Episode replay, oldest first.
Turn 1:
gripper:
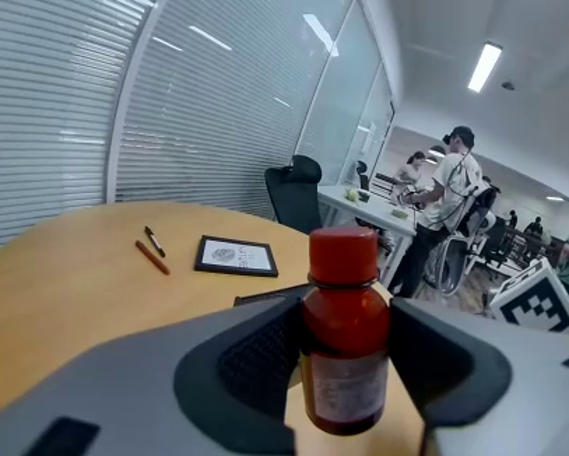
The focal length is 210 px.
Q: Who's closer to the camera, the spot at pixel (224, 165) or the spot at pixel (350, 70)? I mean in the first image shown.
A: the spot at pixel (224, 165)
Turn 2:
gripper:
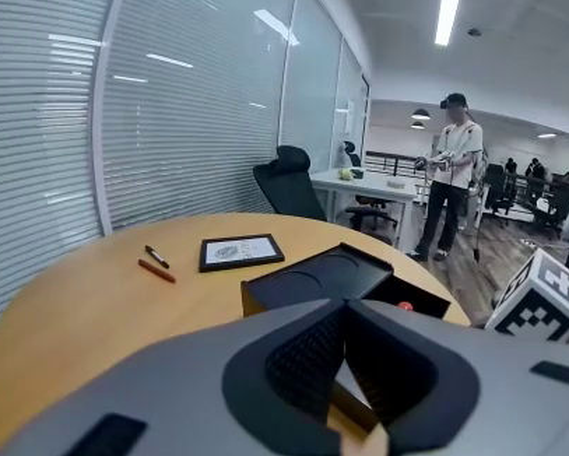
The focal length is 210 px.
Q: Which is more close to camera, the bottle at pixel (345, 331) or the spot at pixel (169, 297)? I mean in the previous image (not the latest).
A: the bottle at pixel (345, 331)
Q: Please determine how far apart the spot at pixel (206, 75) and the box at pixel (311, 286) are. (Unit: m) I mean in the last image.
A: 1.001 m
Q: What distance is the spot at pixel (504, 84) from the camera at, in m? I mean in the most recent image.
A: 1.857 m
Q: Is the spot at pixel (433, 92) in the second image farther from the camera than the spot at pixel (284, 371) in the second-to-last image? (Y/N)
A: Y
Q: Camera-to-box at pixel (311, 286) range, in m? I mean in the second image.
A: 0.345 m
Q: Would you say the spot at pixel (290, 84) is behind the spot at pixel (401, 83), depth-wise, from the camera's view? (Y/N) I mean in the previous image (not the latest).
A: N
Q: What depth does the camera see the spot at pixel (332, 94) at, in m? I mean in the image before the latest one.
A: 1.447 m
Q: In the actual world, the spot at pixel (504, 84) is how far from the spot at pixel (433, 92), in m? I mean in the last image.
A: 1.402 m
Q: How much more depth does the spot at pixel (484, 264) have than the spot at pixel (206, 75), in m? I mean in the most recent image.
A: 0.849 m
